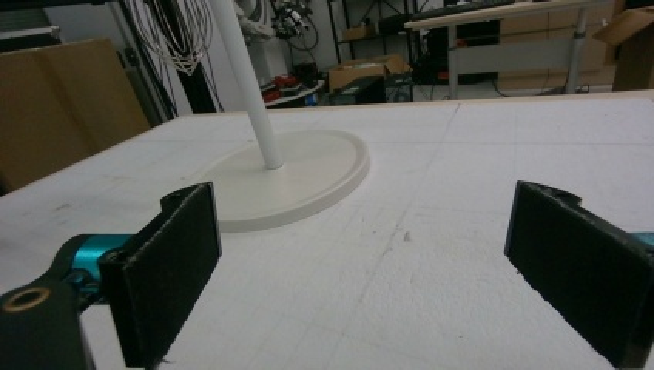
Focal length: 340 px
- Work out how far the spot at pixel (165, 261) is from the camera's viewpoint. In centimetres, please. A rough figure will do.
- 7 cm
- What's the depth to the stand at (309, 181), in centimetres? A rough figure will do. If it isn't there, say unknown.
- 32 cm
